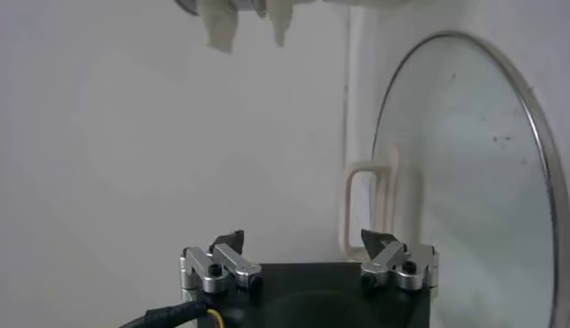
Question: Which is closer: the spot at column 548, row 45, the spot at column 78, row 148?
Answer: the spot at column 548, row 45

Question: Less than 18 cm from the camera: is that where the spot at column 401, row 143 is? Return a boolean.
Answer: false

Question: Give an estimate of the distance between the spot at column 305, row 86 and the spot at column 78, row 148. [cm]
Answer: 50.8 cm

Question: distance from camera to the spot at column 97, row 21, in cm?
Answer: 57.5 cm

